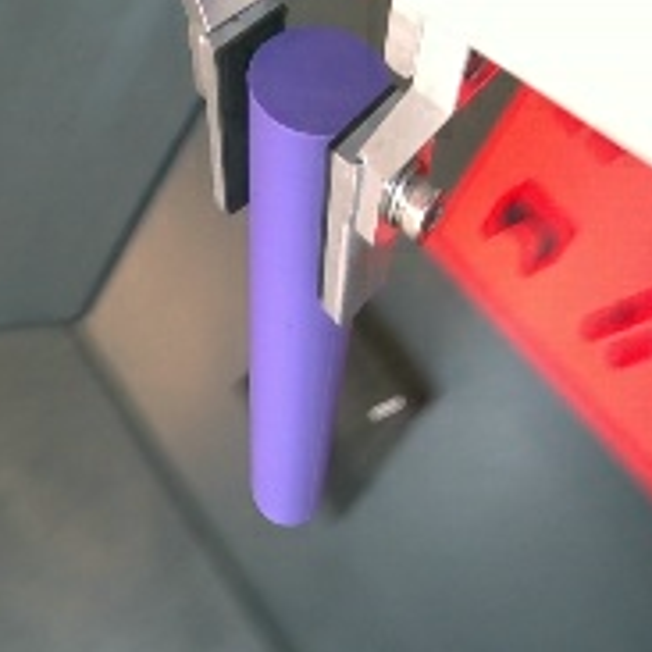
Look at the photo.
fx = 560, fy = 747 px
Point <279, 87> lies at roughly 122 millimeters from the camera.
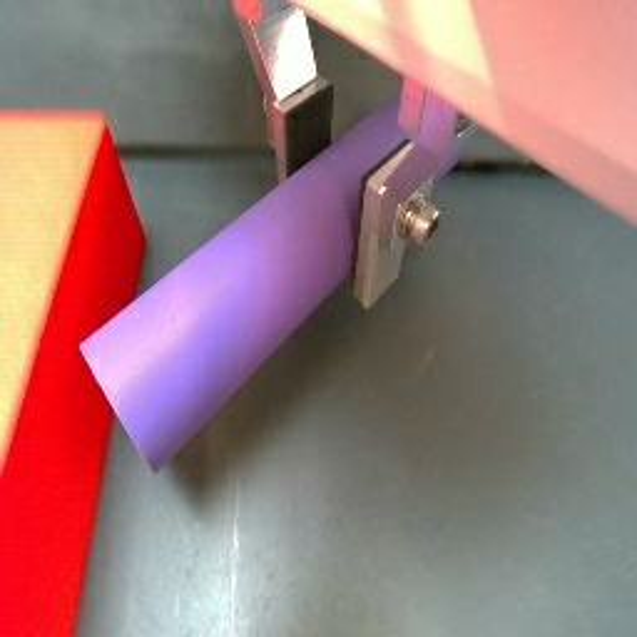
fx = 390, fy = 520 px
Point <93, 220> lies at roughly 136 millimeters from the camera.
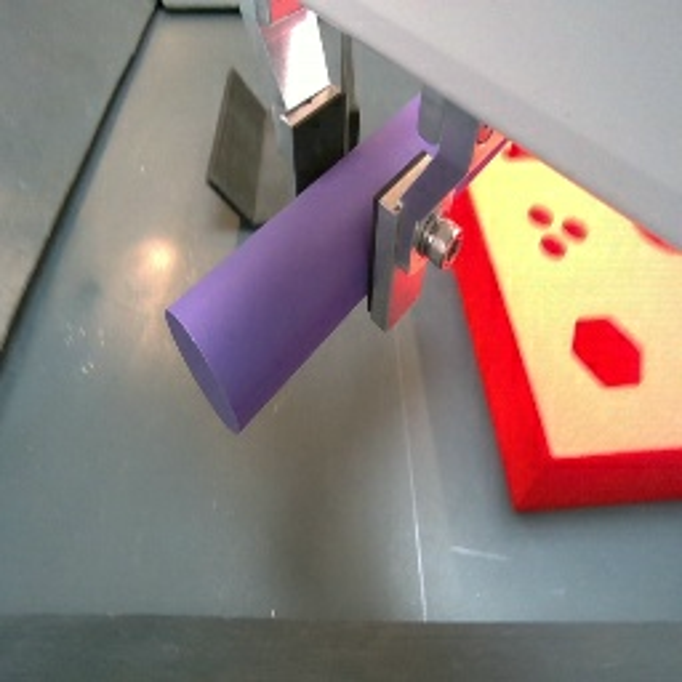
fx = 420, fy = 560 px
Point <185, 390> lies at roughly 252 millimeters from the camera.
